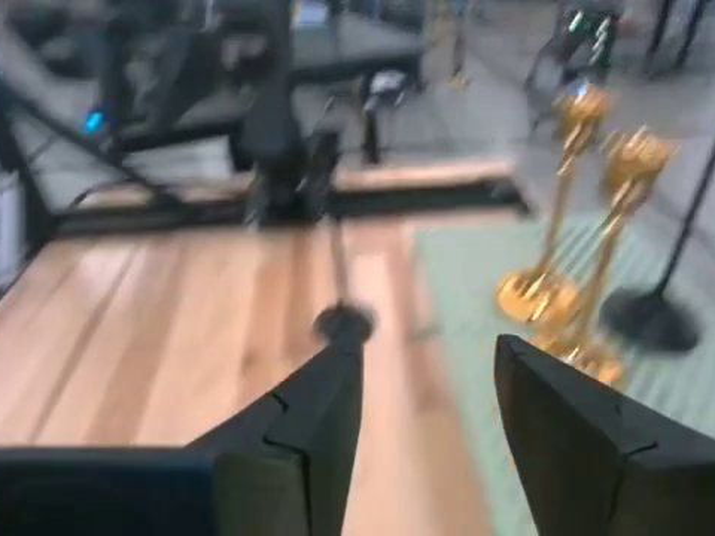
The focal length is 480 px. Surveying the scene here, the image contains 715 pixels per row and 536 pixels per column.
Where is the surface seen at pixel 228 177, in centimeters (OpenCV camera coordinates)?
(-22.6, -15.9, 86.6)

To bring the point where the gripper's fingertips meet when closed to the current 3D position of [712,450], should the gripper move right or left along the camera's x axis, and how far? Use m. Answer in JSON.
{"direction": "right", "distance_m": 0.026}

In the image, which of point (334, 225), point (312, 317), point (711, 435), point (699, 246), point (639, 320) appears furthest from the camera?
point (699, 246)

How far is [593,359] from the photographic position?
31.8 cm

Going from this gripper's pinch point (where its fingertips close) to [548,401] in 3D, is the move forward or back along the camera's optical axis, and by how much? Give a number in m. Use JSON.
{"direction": "back", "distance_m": 0.035}

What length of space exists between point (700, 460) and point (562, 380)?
0.102 ft

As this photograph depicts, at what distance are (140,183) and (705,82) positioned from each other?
4.64 metres

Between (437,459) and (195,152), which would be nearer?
(437,459)

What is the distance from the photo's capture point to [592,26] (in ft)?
11.58

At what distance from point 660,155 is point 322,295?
441mm

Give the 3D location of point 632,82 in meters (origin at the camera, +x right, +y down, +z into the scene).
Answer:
(2.248, -1.518, 3.815)

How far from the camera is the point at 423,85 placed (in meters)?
3.90

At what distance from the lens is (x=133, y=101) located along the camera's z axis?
1.189ft

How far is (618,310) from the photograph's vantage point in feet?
1.15

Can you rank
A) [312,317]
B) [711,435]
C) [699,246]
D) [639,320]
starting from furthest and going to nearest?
[699,246] > [312,317] > [639,320] > [711,435]

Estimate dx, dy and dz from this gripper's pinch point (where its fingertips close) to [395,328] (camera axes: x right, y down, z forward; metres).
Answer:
(0.028, 0.051, 0.449)

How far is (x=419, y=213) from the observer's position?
759 mm

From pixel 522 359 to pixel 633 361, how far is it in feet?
0.95

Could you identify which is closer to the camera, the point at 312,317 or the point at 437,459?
the point at 437,459

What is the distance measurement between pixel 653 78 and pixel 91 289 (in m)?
4.60

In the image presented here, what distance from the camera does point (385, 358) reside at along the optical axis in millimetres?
522

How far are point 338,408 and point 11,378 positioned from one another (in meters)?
0.58

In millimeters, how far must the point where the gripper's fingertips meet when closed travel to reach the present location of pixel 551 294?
287

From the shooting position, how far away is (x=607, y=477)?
0.193 ft

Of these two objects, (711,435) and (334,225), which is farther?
(334,225)

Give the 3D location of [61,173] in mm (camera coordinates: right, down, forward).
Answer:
(-453, -145, 765)

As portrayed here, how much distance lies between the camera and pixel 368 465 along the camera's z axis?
42.1cm
